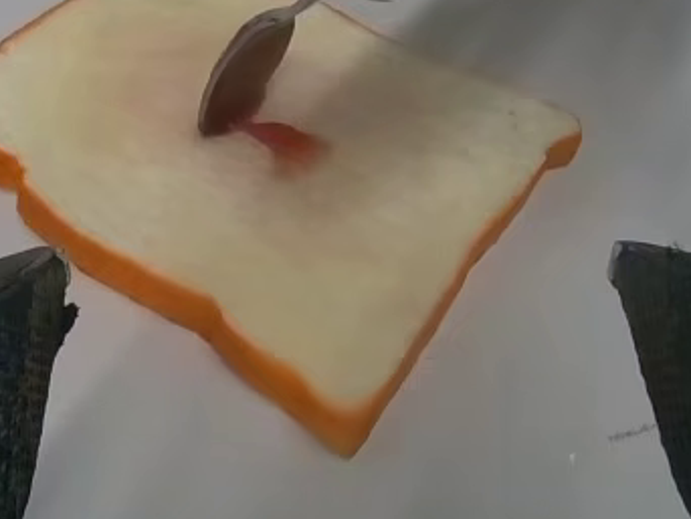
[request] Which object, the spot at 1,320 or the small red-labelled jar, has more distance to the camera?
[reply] no small red-labelled jar visible
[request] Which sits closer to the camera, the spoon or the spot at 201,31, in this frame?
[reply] the spoon
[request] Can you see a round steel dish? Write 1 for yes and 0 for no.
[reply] 0
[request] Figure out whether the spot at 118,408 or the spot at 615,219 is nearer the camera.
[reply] the spot at 118,408
